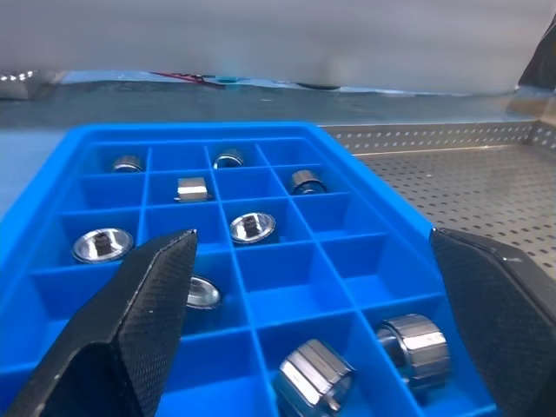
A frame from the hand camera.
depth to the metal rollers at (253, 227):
0.235 m
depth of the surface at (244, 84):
0.753 m
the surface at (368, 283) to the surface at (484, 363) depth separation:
0.150 m
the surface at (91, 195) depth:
0.264 m
